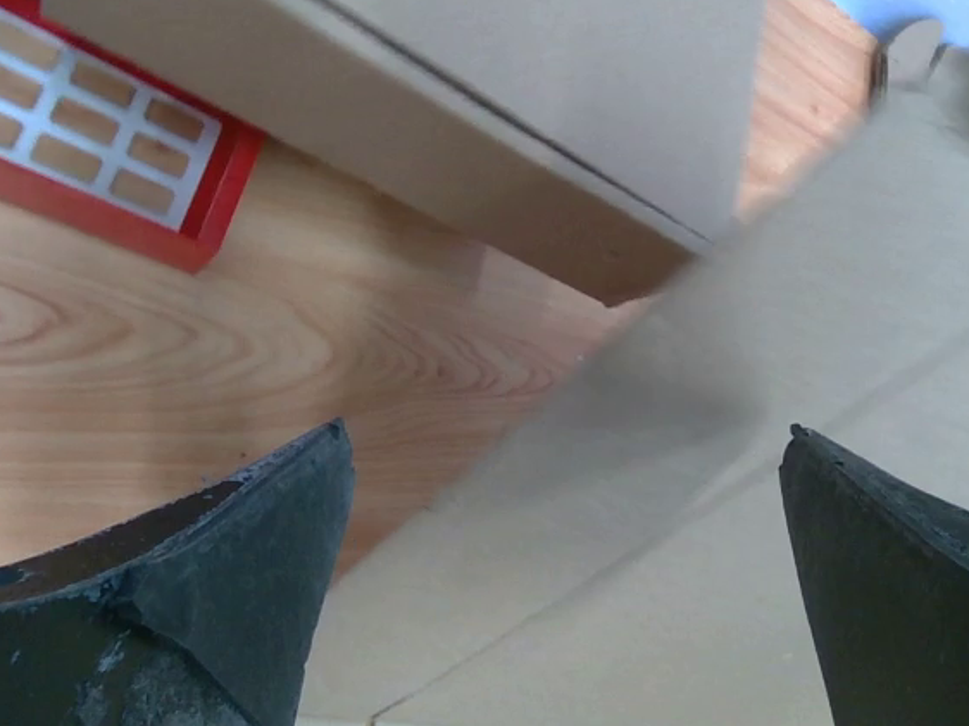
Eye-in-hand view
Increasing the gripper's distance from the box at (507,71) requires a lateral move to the right.
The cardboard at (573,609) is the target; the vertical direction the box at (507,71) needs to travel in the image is down.
